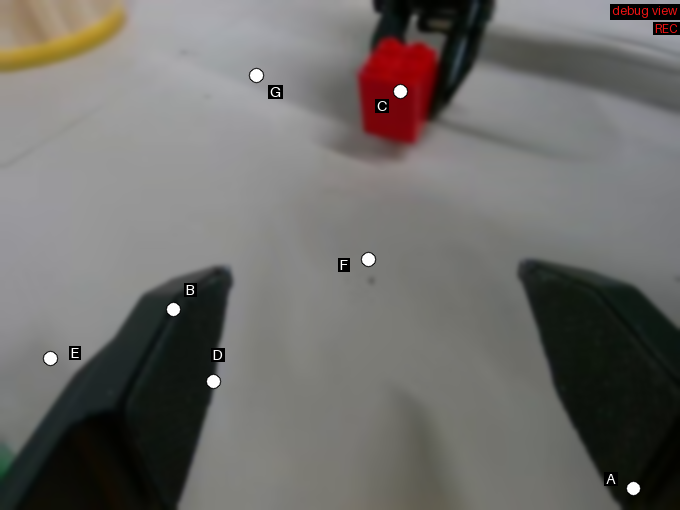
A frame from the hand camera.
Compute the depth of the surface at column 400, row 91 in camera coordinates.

8.0 in

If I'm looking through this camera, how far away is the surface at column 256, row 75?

11.7 in

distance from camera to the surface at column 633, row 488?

2.5 in

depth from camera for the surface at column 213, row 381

3.4 in

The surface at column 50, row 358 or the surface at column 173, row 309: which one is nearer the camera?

the surface at column 173, row 309

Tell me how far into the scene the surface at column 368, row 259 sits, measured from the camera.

7.4 in

